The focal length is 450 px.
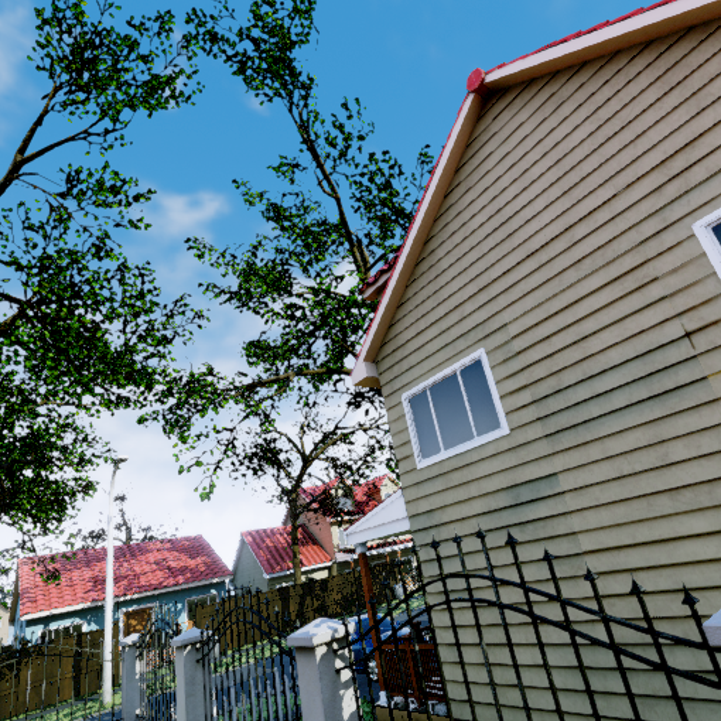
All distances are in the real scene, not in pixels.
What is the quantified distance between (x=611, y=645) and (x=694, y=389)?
3.71m

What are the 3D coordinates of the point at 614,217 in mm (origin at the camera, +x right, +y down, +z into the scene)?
(3188, -1791, 5564)

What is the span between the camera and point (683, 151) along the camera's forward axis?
502 cm

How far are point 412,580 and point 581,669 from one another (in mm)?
35661

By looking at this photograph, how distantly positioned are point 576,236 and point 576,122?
1.60 metres

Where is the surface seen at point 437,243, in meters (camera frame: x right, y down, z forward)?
(1.38, -2.05, 8.01)

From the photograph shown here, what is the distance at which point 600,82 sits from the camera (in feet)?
19.4

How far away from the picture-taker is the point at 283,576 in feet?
103

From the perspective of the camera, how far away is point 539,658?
5596mm

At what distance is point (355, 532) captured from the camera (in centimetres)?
901

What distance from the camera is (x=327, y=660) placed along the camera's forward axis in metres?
3.58

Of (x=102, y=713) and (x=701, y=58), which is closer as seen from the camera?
(x=701, y=58)

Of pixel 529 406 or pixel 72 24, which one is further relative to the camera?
pixel 72 24

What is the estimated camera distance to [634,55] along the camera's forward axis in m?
5.60

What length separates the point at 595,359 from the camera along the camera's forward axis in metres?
5.51

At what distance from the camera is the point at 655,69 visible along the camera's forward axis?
537 cm

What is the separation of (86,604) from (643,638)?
27.9 m

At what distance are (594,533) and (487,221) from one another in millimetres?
4802

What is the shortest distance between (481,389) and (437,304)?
1.77 m

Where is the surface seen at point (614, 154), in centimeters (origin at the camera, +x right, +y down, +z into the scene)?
(322, -260, 566)

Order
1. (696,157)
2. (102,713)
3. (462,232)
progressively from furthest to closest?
(102,713), (462,232), (696,157)

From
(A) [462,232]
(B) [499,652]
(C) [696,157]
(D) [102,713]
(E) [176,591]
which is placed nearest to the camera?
(C) [696,157]
